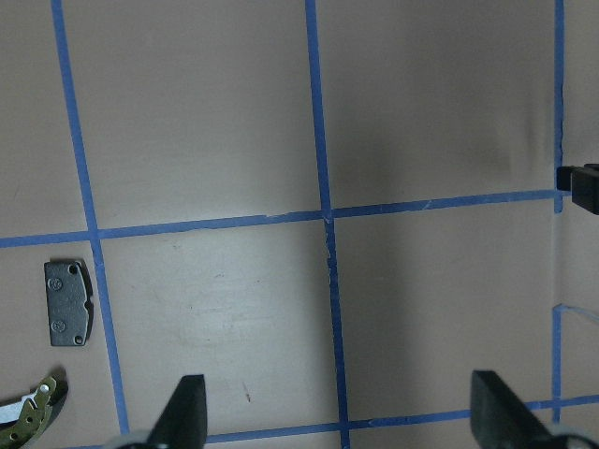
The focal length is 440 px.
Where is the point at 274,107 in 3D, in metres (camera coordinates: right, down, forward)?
(-0.032, -0.115, 0.433)

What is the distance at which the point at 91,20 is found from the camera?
412 millimetres

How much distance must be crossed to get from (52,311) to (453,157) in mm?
441

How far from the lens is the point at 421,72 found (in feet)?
1.41

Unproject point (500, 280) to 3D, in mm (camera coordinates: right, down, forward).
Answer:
(208, 61, 473)

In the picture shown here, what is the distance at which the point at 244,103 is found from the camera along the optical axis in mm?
431

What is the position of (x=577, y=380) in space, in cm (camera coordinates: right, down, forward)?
(30.8, 17.8, 49.6)

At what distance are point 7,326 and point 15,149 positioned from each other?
18.8 centimetres

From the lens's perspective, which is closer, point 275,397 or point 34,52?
point 34,52

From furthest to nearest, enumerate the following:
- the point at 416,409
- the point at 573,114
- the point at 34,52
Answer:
the point at 416,409, the point at 573,114, the point at 34,52

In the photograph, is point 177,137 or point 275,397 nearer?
point 177,137

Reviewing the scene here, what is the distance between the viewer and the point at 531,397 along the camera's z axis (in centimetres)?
49.7

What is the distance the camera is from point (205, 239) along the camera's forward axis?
0.46m

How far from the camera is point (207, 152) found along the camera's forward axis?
439 millimetres

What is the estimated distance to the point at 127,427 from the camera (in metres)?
0.49

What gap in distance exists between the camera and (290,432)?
49.5 centimetres

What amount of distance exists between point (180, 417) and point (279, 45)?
0.38 metres

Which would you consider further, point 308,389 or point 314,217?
point 308,389

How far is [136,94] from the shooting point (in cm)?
42.6

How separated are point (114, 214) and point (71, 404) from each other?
0.22m

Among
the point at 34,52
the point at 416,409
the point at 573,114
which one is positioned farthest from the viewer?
the point at 416,409

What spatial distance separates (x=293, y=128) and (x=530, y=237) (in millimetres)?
275

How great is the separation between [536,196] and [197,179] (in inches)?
13.83
